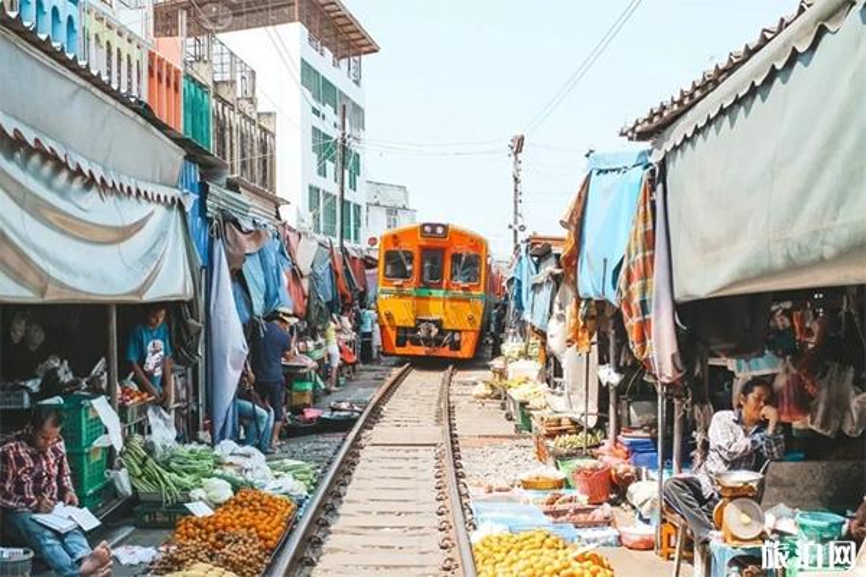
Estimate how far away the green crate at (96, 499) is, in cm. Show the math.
Edge pixels: (79, 502), (116, 494)
Physical size ≈ 31.9 cm
Size in the image = √((116 - 79)² + (502 - 494)²) = 38 px
Focal length ≈ 910 px
Distance = focal length × physical size / size in the image = 910 × 31.9 / 38 = 763.9 cm
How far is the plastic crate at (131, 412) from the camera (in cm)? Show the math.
Edge pixels: (118, 414), (146, 414)
Physical size ≈ 26.3 cm
Size in the image = 146 - 118 = 28 px
Distance = focal length × physical size / size in the image = 910 × 26.3 / 28 = 854.8 cm
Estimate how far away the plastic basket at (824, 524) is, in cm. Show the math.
Edge pixels: (795, 525), (846, 527)
Physical size ≈ 29.3 cm
Size in the image = √((846 - 795)² + (527 - 525)²) = 51 px
Distance = focal length × physical size / size in the image = 910 × 29.3 / 51 = 522.8 cm
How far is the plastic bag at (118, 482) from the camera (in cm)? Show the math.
Edge pixels: (117, 468), (123, 497)
Physical size ≈ 25.8 cm
Size in the image = √((123 - 117)² + (497 - 468)²) = 30 px
Distance = focal length × physical size / size in the image = 910 × 25.8 / 30 = 782.6 cm
